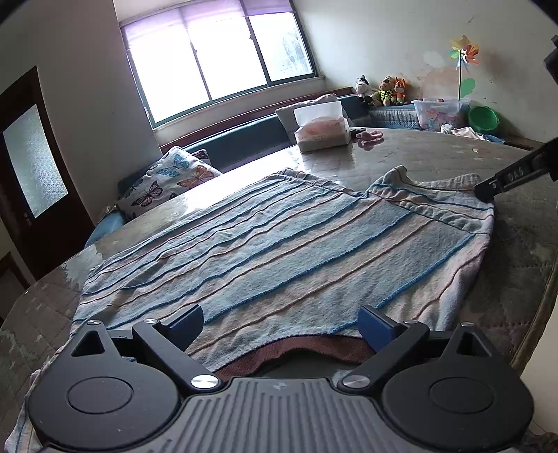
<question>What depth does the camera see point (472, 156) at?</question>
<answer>13.3 inches.</answer>
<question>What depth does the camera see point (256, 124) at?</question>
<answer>75.0 inches.</answer>
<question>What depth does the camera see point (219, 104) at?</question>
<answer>92.6 inches.</answer>
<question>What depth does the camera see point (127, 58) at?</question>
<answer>53.8 inches.</answer>
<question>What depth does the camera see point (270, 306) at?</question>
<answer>7.8 inches.</answer>
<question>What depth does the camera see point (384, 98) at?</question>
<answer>78.9 inches.</answer>
